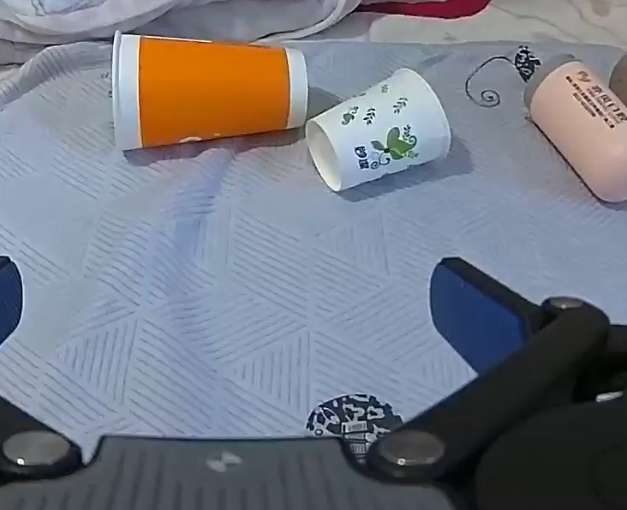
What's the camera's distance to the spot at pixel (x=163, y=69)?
415 mm

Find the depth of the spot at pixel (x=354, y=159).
415 mm

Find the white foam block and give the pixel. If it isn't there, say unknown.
unknown

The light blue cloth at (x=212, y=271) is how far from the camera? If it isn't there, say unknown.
401 mm

